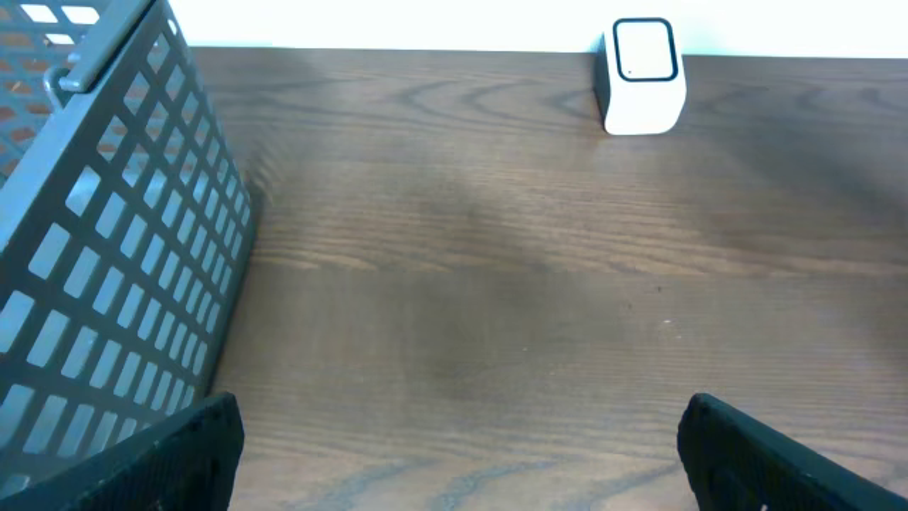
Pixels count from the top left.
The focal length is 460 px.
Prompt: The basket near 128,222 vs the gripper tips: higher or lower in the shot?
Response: higher

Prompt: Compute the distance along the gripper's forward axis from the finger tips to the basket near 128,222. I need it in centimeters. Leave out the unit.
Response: 18.1

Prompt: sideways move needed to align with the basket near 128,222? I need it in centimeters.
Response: left 19.6

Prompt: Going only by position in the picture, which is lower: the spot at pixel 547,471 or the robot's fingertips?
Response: the spot at pixel 547,471

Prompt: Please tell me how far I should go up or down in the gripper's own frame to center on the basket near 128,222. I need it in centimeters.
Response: down 2.9

